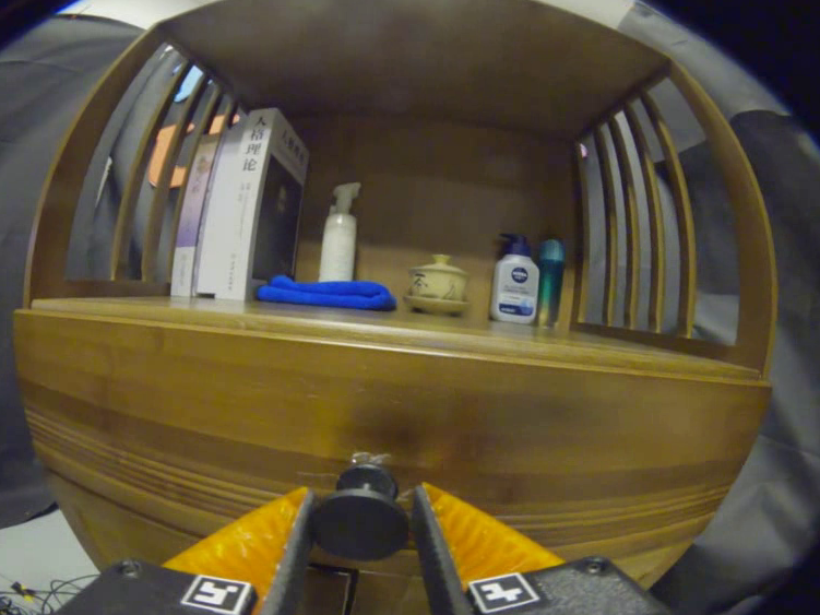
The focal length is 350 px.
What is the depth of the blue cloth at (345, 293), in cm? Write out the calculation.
Actual size ≈ 13.9 cm
Opposite edges: (261, 287), (393, 297)
Apparent size = √((393 - 261)² + (297 - 287)²) = 132 px
Depth = focal length × actual size / apparent size = 350 × 13.9 / 132 = 36.9 cm
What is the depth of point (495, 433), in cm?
13.7
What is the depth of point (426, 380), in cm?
13.7
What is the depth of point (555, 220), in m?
0.441
